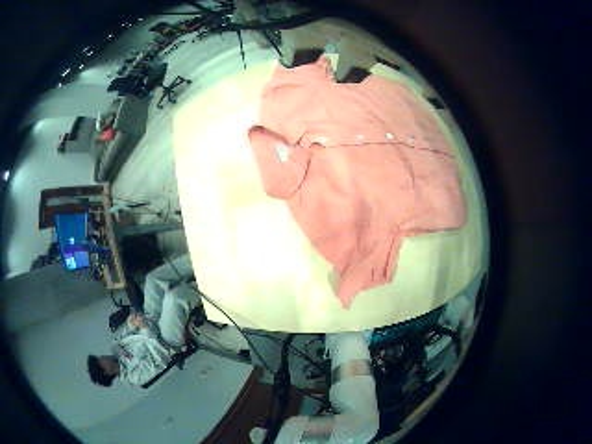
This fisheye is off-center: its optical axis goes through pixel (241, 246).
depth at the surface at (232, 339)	58 inches
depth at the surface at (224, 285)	15 inches
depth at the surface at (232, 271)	14 inches
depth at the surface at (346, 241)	9 inches
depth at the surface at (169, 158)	57 inches
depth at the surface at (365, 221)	8 inches
